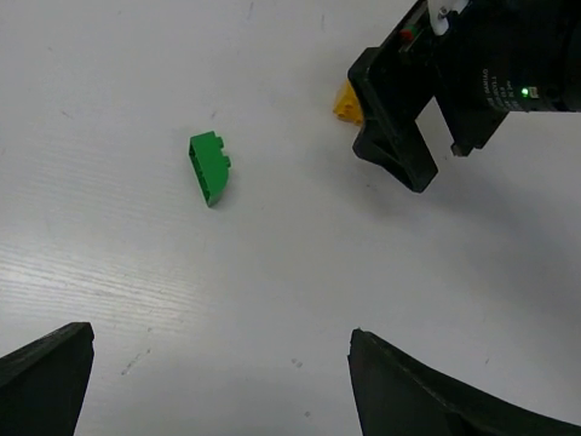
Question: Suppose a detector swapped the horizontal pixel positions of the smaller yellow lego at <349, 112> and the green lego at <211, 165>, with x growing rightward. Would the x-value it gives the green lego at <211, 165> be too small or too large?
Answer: too large

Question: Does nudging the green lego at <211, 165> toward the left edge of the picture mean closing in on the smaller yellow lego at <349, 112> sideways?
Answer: no

